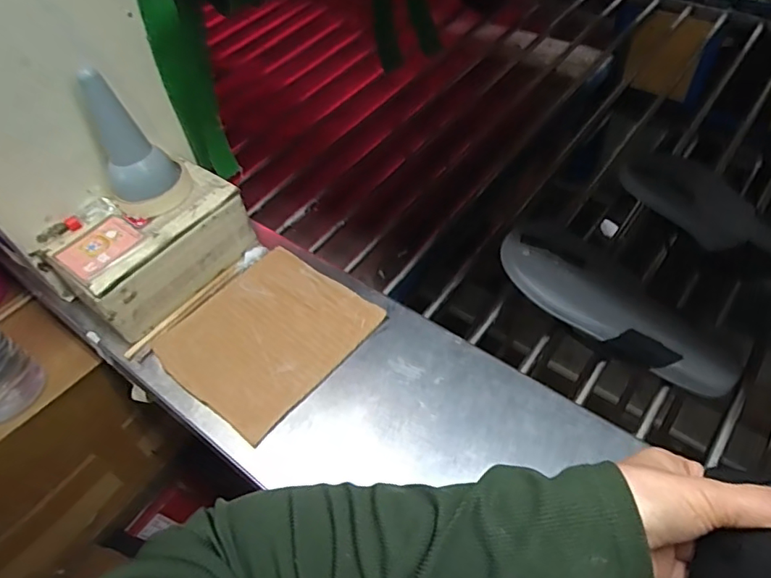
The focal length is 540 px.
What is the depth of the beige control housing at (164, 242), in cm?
63.9
